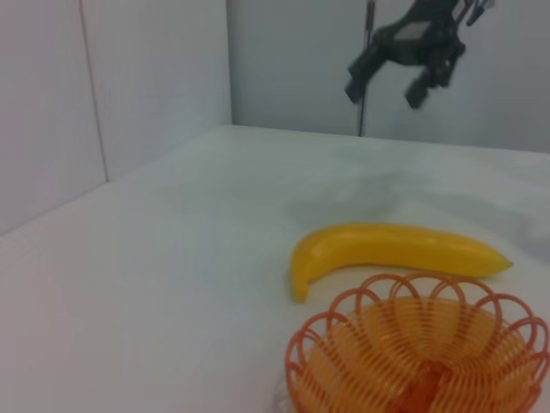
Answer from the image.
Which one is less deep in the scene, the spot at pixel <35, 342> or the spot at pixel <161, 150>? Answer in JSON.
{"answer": "spot at pixel <35, 342>"}
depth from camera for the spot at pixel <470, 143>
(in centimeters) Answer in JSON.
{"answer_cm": 86.8}
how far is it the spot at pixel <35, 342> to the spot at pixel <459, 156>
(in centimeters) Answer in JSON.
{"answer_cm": 62.3}
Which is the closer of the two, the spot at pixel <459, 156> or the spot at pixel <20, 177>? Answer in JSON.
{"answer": "spot at pixel <20, 177>"}
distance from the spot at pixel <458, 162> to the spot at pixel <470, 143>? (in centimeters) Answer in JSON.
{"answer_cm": 13.8}
